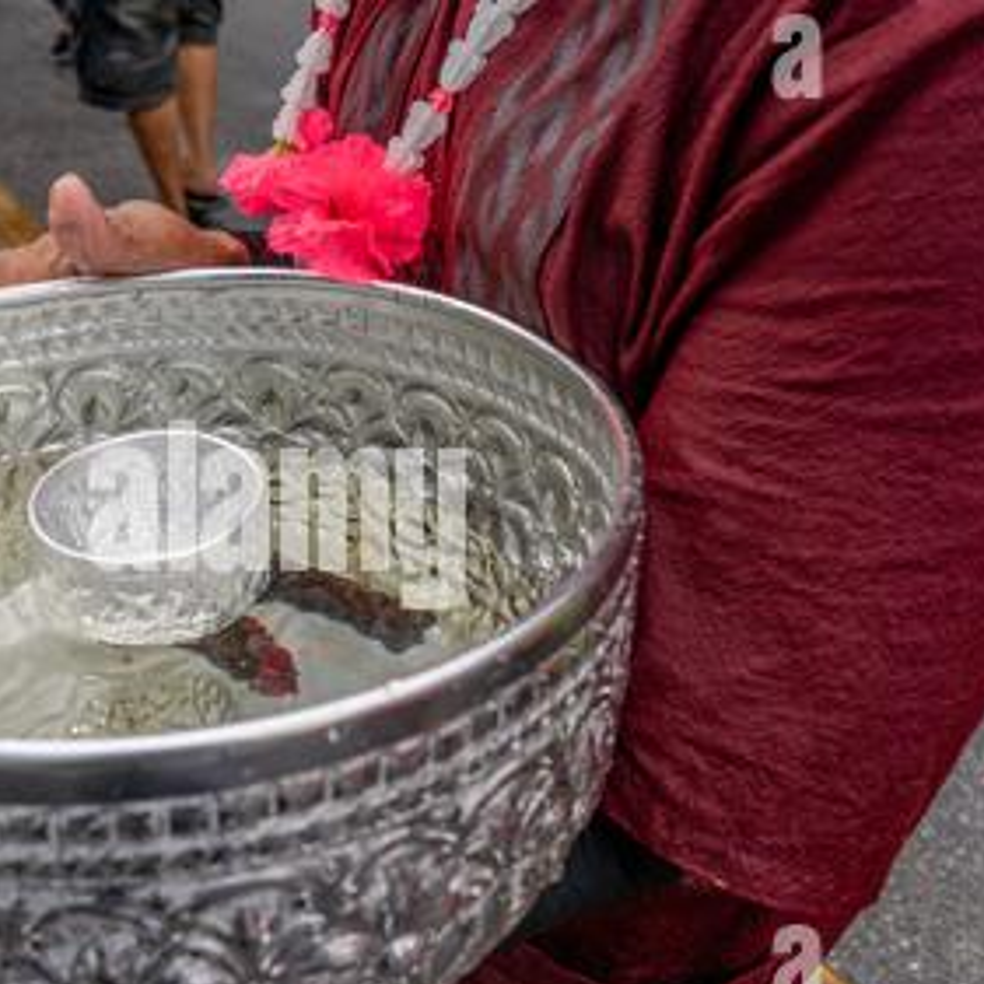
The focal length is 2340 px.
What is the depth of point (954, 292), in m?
0.665
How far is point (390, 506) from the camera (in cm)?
82.5
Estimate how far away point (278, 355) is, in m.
0.813
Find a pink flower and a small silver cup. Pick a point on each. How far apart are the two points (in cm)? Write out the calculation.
Pink flower: pixel (334, 204), depth ~ 81.2 cm
Small silver cup: pixel (152, 537), depth ~ 77.4 cm
Gap in the image plane ~ 13.1 cm
Depth gap = 81.2 - 77.4 = 3.8 cm
Distance = sqrt(gap in the image plane**2 + depth gap**2) = sqrt(13.1**2 + 3.8**2) = 13.6 cm
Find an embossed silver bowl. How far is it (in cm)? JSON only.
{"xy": [117, 824], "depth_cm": 57.8}
